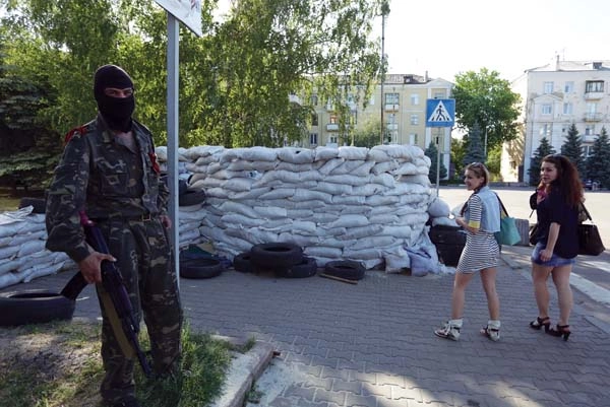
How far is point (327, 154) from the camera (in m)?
6.793
